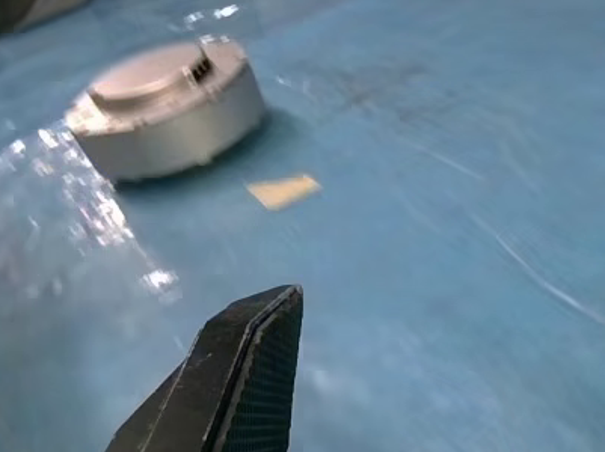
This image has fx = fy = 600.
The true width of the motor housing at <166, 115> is 0.095 meters.
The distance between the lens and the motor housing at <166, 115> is 0.281 meters.
